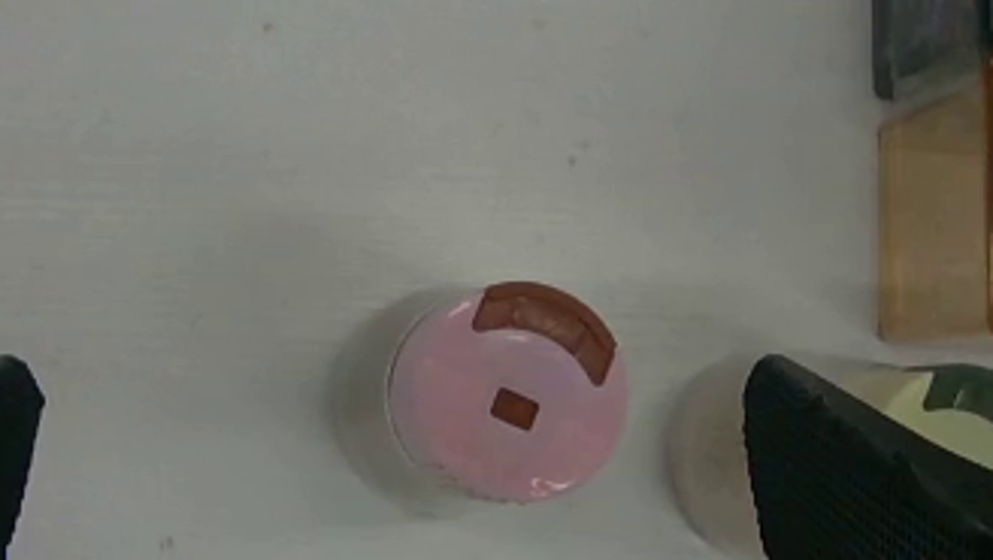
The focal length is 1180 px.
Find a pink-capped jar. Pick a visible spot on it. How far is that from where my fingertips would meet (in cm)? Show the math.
Where the fingertips would meet: at (374, 438), depth ≈ 14.8 cm
Pink-capped jar: at (470, 392), depth ≈ 24.6 cm
Forward = object depth - fingertip depth = 24.6 - 14.8 = 9.8 cm
Right of the fingertips ≈ 1.5 cm
Down from the fingertips ≈ 0.7 cm
Total distance = sqrt(forward^2 + right^2 + down^2) = sqrt(9.8^2 + 1.5^2 + 0.7^2) = 9.9 cm
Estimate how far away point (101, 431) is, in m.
0.33
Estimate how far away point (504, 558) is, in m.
0.35
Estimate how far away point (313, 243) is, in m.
0.35
